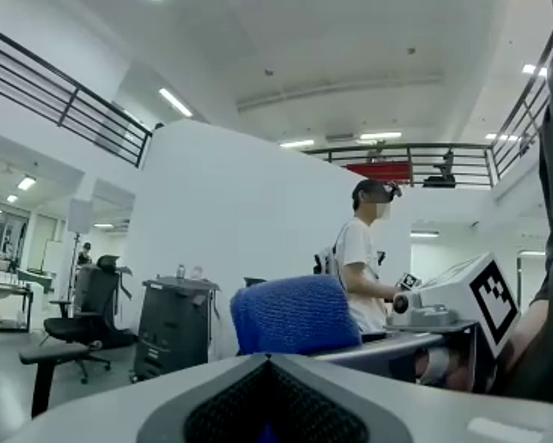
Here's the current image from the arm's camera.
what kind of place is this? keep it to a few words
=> a big indoor lab or workshop
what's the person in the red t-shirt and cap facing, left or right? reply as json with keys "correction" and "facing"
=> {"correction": "the t-shirt is white, not red", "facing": "right"}
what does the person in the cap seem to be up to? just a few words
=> handling something with marker-tagged gear
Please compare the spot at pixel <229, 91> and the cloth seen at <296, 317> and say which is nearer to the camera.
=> The cloth seen at <296, 317>.
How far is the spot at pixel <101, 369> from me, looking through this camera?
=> 1.65 m.
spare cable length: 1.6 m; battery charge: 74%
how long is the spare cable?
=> the spare cable is 1.6 m long.
